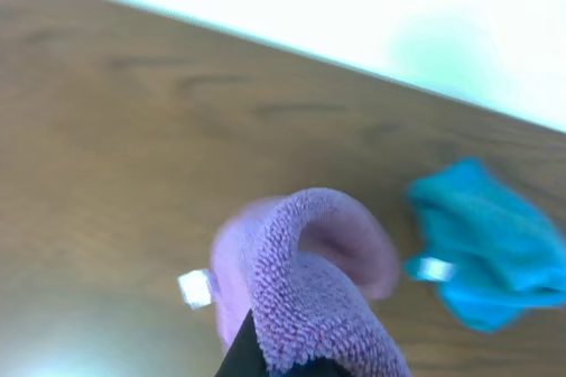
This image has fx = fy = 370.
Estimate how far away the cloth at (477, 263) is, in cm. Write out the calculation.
True size ≈ 13.8 cm
Endpoints: (444, 301), (530, 204)
Size in the image = √((530 − 444)² + (301 − 204)²) = 130 px
Distance from the camera = focal length × true size ÷ size in the image = 370 × 13.8 ÷ 130 = 39.3 cm
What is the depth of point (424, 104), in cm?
46.4
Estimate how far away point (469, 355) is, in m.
0.377
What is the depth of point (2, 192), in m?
0.401
